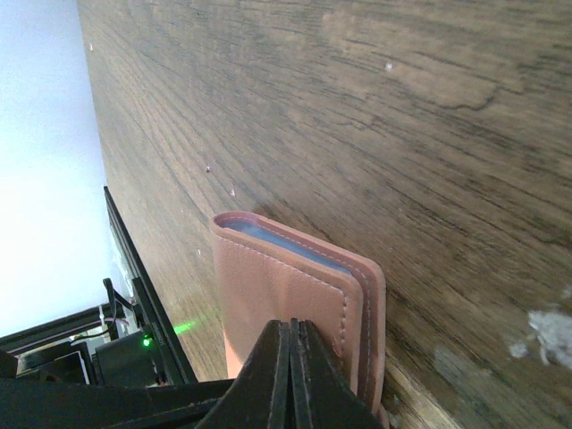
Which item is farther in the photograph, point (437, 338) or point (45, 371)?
point (45, 371)

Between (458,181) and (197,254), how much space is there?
0.573 feet

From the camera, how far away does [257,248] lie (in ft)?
0.342

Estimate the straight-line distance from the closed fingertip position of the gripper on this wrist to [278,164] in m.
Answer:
0.055

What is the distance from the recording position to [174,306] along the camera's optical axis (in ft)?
1.001

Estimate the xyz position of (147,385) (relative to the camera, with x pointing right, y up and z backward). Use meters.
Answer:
(-0.149, -0.187, -0.378)

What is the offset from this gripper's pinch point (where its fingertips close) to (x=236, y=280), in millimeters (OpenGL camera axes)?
(-18, 12, -23)

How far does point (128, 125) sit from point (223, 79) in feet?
0.665

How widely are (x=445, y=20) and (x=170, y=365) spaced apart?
38.3cm

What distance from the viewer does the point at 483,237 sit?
63 mm

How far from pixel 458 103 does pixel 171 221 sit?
221mm

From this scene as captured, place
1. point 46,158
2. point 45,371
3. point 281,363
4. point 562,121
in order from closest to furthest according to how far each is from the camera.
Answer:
point 562,121 < point 281,363 < point 45,371 < point 46,158

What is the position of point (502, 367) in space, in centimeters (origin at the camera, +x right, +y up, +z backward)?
(4.2, -2.9, -6.6)

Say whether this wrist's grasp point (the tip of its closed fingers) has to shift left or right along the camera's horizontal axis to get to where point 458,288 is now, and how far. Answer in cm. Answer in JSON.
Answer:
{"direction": "right", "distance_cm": 3.4}

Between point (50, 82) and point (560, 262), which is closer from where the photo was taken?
point (560, 262)

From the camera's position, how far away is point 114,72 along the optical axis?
29.8cm

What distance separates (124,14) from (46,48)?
0.292 meters

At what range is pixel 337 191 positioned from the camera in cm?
9.4

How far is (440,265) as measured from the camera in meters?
0.072

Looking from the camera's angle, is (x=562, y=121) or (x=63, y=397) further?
(x=63, y=397)

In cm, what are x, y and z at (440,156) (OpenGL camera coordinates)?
(3.0, 1.1, -6.7)

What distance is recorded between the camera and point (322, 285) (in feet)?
0.279

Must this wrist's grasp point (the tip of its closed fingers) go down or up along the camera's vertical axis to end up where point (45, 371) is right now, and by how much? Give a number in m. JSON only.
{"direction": "down", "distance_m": 0.110}

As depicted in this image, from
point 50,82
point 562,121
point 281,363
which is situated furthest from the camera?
point 50,82

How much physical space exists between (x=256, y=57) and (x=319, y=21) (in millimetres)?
33

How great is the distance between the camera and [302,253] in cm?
10.2

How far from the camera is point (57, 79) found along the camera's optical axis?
0.462 meters
